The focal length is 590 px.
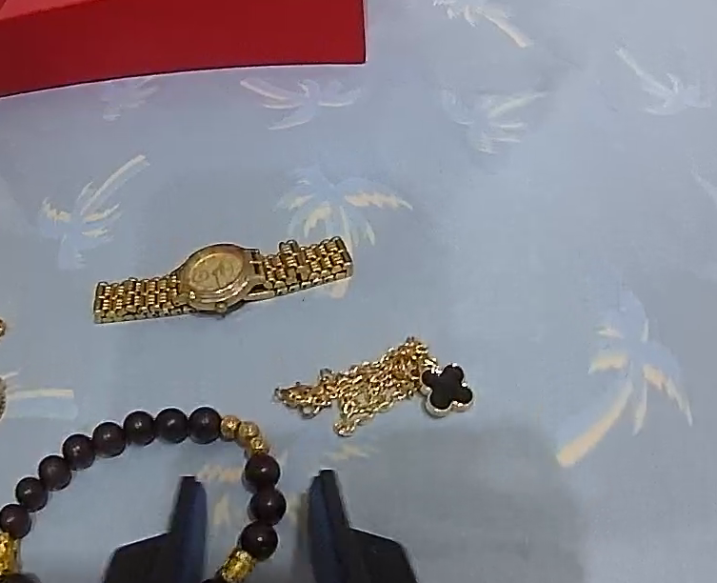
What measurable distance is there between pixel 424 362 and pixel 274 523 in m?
0.06

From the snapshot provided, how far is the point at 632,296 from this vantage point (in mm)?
166

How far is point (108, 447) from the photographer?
0.422ft

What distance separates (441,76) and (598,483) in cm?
17.9

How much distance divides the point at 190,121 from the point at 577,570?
208 millimetres

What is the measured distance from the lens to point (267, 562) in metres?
0.12

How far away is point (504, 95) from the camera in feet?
0.76

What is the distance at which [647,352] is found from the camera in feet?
0.50

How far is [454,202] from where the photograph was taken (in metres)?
0.19

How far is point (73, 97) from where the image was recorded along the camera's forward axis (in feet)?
0.81

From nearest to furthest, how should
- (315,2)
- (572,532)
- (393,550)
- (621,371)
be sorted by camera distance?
1. (393,550)
2. (572,532)
3. (621,371)
4. (315,2)

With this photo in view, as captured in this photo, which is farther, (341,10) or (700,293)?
(341,10)

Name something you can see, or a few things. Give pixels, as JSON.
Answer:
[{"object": "dark bead bracelet", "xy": [140, 504]}]

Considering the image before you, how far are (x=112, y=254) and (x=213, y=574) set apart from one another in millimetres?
108

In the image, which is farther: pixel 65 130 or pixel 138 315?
pixel 65 130

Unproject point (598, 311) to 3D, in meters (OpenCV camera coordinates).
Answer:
(0.071, 0.004, 0.163)

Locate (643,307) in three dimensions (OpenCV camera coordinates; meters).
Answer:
(0.087, 0.003, 0.164)

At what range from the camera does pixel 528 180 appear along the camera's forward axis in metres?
0.20
